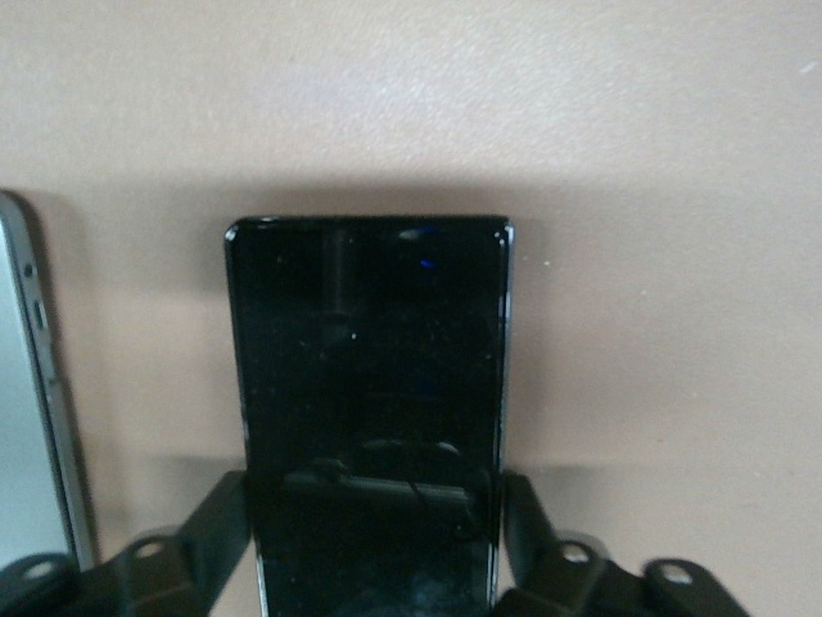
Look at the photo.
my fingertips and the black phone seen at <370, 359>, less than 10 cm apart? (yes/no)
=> yes
